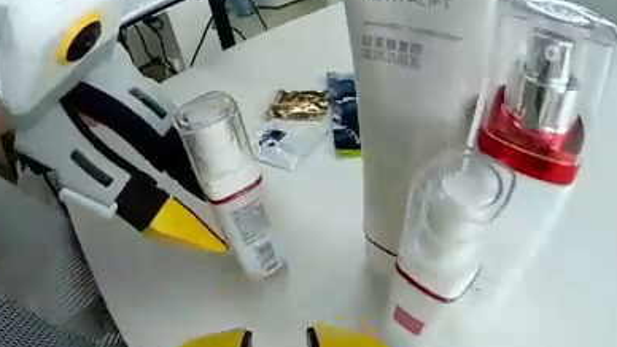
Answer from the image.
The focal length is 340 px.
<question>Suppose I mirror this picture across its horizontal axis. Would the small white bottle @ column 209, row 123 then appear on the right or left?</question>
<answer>left</answer>
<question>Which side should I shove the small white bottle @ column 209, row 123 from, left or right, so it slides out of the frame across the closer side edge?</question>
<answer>right</answer>
